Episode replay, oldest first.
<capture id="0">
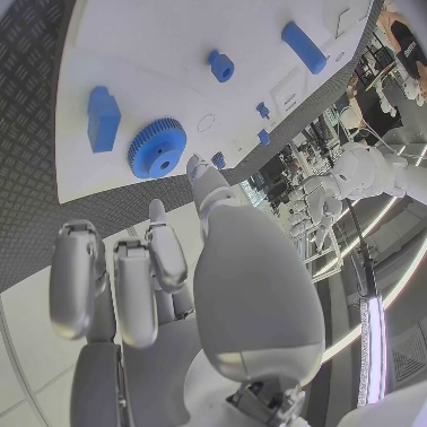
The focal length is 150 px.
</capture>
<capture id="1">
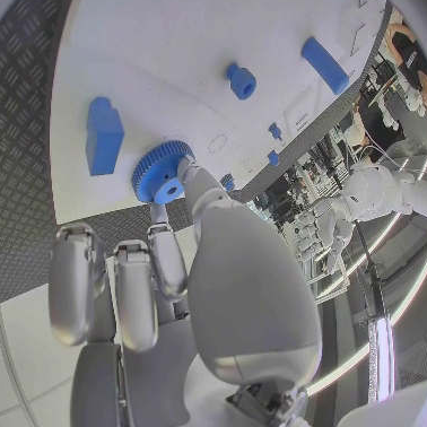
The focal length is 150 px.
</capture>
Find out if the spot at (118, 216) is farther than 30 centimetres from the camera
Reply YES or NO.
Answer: NO
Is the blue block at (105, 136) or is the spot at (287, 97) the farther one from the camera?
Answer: the spot at (287, 97)
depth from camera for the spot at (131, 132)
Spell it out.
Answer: eight centimetres
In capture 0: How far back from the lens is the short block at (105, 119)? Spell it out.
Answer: six centimetres
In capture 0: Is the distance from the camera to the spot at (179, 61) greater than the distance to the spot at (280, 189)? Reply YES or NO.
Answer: NO
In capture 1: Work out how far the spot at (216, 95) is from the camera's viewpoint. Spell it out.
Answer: ten centimetres
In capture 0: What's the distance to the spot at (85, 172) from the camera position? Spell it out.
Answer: ten centimetres
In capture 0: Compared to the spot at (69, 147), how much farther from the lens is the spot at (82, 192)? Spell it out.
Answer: four centimetres
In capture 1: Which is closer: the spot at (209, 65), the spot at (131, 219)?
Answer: the spot at (209, 65)
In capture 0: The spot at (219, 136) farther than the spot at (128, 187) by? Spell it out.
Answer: four centimetres
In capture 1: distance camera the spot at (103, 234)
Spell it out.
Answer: sixteen centimetres
